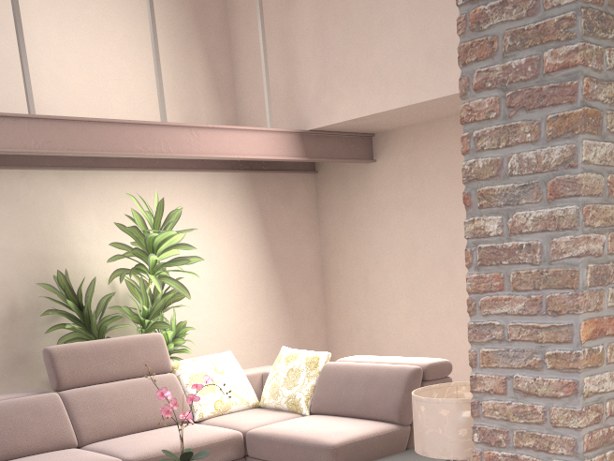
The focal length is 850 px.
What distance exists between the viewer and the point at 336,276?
24.5 ft

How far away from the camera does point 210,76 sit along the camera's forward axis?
7138 millimetres

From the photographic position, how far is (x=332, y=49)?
6.42 meters

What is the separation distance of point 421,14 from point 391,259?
1901 mm

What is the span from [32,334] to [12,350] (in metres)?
0.18

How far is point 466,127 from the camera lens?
8.58 feet

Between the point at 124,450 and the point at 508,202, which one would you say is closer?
the point at 508,202

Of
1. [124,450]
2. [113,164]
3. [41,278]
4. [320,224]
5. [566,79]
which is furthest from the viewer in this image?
[320,224]

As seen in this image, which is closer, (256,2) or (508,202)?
(508,202)

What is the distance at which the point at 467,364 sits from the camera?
639 centimetres

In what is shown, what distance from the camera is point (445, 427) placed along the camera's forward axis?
109 inches

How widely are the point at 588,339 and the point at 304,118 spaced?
4533 millimetres

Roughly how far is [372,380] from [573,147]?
283cm

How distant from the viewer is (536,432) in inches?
94.8

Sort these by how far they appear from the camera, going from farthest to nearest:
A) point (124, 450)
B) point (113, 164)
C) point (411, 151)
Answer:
point (411, 151) → point (113, 164) → point (124, 450)

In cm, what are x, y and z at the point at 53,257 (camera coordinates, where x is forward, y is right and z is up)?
(602, -172, -19)

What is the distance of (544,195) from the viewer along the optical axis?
241 centimetres

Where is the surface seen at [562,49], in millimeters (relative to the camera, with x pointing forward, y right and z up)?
(2373, 656, 446)

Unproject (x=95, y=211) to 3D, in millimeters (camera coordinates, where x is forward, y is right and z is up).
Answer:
(6266, -1475, 111)

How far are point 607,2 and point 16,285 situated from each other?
14.6ft

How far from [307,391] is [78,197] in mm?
2154

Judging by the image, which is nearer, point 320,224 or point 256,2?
point 256,2

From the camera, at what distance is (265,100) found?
6.47 metres
